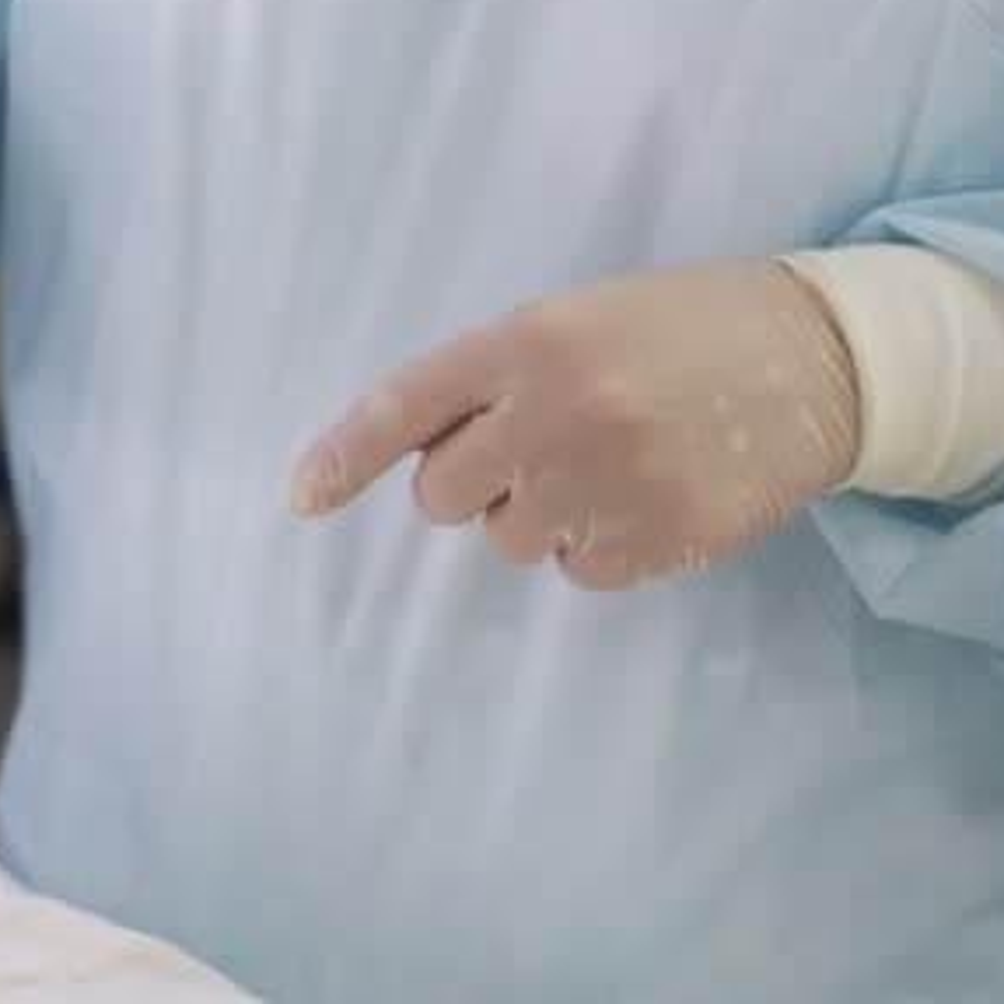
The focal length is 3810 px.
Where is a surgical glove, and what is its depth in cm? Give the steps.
Location: (617, 425)
Endpoints: (295, 481), (855, 390)
Size in the image = sqrt((855 - 295)^2 + (481 - 390)^2) = 567 px
Actual size ≈ 15.8 cm
Depth = focal length * actual size / size in the image = 3810 * 15.8 / 567 = 106.2 cm
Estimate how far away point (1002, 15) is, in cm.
106.6
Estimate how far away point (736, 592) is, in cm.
114.7
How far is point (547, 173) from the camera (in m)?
1.133
